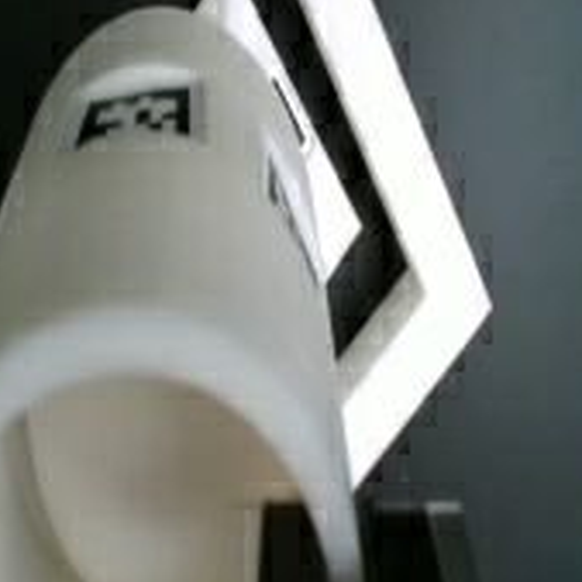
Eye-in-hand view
Query: Find the depth of the spot at (552, 518). (in mm)
Result: 272
Query: which is deeper the spot at (346, 573) or the spot at (311, 129)
Result: spot at (311, 129)
Query: The spot at (349, 15) and the spot at (576, 184): which of them is farther from the lens?
Result: spot at (576, 184)
Query: For this image, determine the depth of the spot at (445, 208). (in mm)
Result: 218
Query: the depth at the spot at (538, 160)? (in mm)
Result: 247
